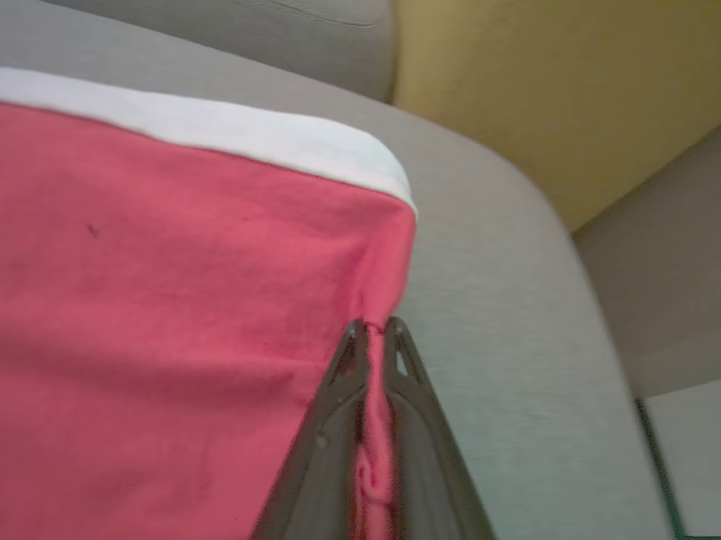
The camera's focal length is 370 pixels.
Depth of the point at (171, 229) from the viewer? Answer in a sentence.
The z-distance from the camera to the point at (171, 229) is 15.4 cm.
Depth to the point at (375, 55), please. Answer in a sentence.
The estimated depth of the point at (375, 55) from the camera is 40.1 cm.
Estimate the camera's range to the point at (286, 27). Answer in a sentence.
The point at (286, 27) lies at roughly 35.4 cm from the camera.
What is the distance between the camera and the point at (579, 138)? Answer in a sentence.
The z-distance from the camera to the point at (579, 138) is 36.6 cm.
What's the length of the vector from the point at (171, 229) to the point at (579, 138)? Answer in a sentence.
distance from the point at (171, 229) to the point at (579, 138) is roughly 37.9 cm
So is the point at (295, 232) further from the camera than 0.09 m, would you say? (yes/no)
Yes.
